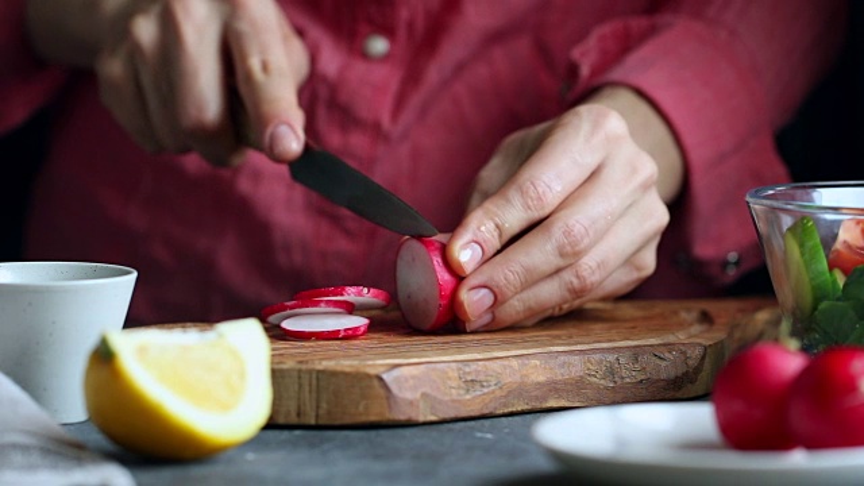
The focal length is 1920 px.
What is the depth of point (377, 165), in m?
1.071
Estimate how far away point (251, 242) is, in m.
1.079
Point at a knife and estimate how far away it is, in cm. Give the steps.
Pixel: (342, 184)
Opposite edges: (228, 105), (434, 235)
Span in the image = sqrt((434 - 228)^2 + (235 - 105)^2) = 244 px
Actual span: about 11.5 cm
Distance from the camera = focal length * actual span / span in the image = 1920 * 11.5 / 244 = 90.5 cm
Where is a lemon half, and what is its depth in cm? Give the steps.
Pixel: (181, 388)
Opposite edges: (85, 397), (270, 380)
Span in the image = sqrt((270 - 85)^2 + (397 - 380)^2) = 186 px
Actual span: about 6.7 cm
Distance from the camera = focal length * actual span / span in the image = 1920 * 6.7 / 186 = 69.2 cm
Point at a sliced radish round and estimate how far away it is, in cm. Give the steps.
Pixel: (351, 296)
Opposite edges: (294, 294), (389, 299)
Span in the image = sqrt((389 - 294)^2 + (299 - 294)^2) = 95 px
Actual span: about 4.4 cm
Distance from the camera = focal length * actual span / span in the image = 1920 * 4.4 / 95 = 88.9 cm
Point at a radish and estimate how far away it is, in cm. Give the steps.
Pixel: (758, 396)
Opposite edges: (743, 448), (772, 343)
Span in the image = sqrt((772 - 743)^2 + (448 - 343)^2) = 109 px
Actual span: about 3.9 cm
Distance from the camera = focal length * actual span / span in the image = 1920 * 3.9 / 109 = 68.7 cm
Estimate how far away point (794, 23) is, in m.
1.097
